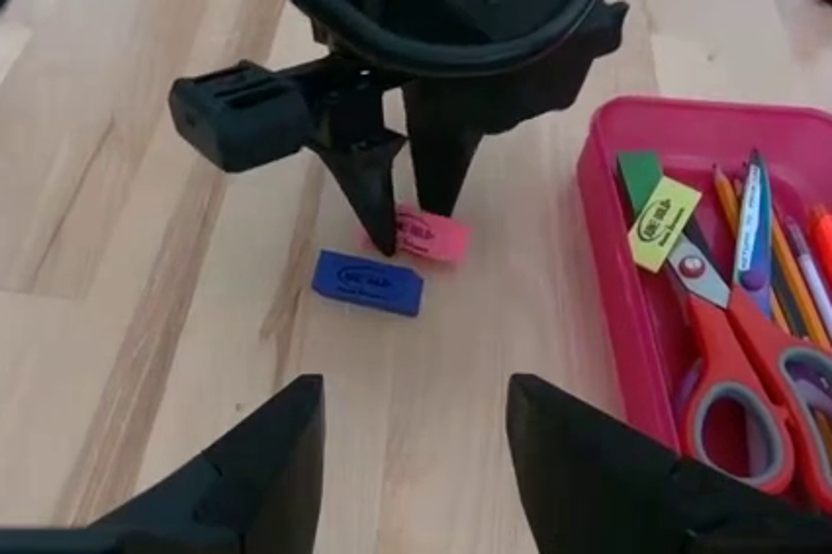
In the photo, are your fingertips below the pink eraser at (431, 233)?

Yep.

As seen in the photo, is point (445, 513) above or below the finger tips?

In the photo, point (445, 513) is below the finger tips.

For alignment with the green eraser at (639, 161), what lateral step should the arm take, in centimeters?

13.6 centimeters to the right to line up with the green eraser at (639, 161).

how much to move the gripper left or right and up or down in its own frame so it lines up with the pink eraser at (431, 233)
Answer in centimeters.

To center the pink eraser at (431, 233) on the tool axis, the gripper moves 2.6 centimeters to the right and 2.7 centimeters down.

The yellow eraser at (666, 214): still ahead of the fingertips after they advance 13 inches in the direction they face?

nope

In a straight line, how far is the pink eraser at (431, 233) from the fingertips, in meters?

That's about 0.206 meters.

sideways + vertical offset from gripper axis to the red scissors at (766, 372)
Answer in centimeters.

To center the red scissors at (766, 372) on the tool axis, the gripper moves 15.5 centimeters to the right and 6.5 centimeters down.

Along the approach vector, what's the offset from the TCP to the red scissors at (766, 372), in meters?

About 0.131 meters.

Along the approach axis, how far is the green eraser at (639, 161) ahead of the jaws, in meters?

Something like 0.235 meters.

